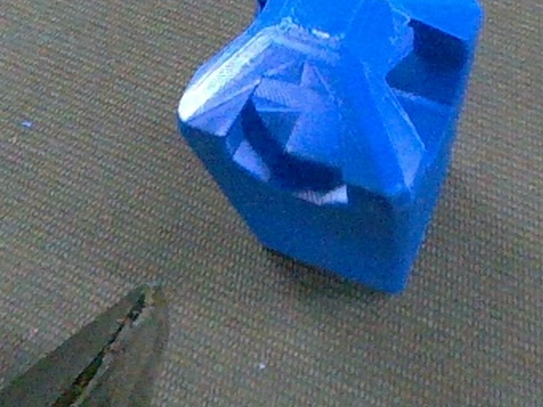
quick q: the spot at pixel (13, 310) farther from cam than the spot at pixel (320, 39)? Answer yes or no. -> Yes
what depth is the spot at pixel (486, 173) at -> 184 millimetres
If you stretched a string from the spot at pixel (229, 91) straight to the spot at pixel (358, 144), how long would it be? -> 23 millimetres
Camera-to-spot at pixel (518, 83) range? -> 192 millimetres
